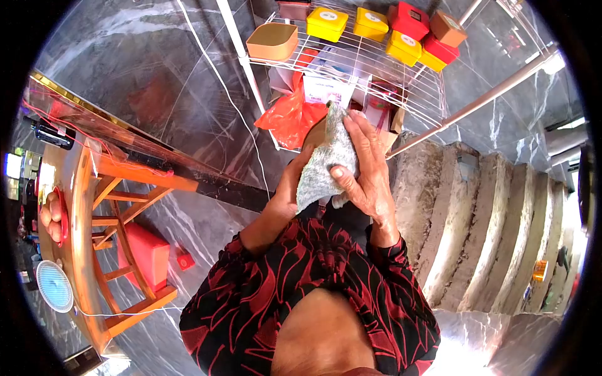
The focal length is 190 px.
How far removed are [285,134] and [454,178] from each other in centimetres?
112.3

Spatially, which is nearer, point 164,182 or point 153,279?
point 164,182

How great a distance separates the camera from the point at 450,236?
35.37 inches

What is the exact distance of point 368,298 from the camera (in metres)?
0.23

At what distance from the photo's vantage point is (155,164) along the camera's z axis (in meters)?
1.19

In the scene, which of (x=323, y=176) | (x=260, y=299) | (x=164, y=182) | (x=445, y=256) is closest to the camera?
(x=260, y=299)

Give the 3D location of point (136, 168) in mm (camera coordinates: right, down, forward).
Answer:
(-666, -81, 572)

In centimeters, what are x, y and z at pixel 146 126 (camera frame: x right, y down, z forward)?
(-35.5, -14.2, 32.2)

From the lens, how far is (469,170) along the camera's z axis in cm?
93.5

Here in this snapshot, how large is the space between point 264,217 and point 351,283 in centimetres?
18.7

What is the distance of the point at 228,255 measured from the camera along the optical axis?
0.34 metres

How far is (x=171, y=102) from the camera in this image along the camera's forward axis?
37.3 cm

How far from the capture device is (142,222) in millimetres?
1119

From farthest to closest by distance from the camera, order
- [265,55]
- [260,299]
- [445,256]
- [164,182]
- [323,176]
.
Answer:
[445,256] → [164,182] → [265,55] → [323,176] → [260,299]

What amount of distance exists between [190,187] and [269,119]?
897 millimetres

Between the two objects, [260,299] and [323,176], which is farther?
[323,176]

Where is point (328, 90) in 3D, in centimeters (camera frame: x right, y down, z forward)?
(7.7, -27.1, 48.4)

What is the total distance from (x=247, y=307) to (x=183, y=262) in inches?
47.23

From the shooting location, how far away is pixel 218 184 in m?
1.19

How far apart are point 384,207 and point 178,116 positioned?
1.737 ft

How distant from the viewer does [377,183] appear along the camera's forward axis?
0.25m

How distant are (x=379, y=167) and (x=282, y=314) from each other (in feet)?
0.73
